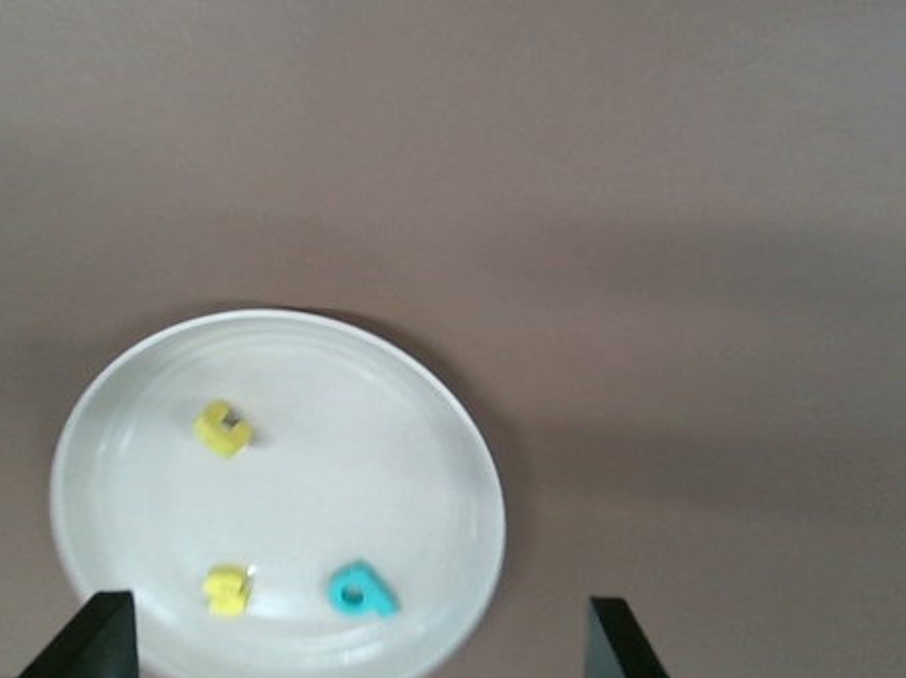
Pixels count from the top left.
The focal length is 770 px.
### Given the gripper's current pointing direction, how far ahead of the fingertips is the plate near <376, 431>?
roughly 7.0in

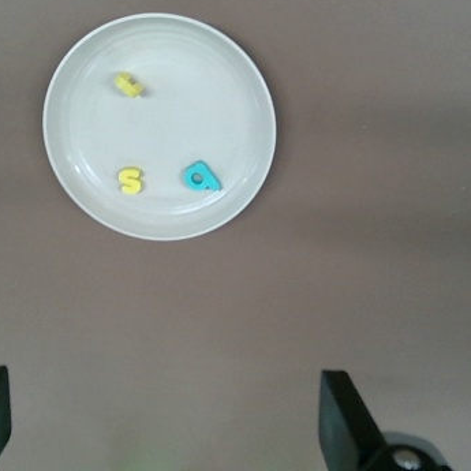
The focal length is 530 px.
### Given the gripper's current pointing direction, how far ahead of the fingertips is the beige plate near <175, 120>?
roughly 12.3in

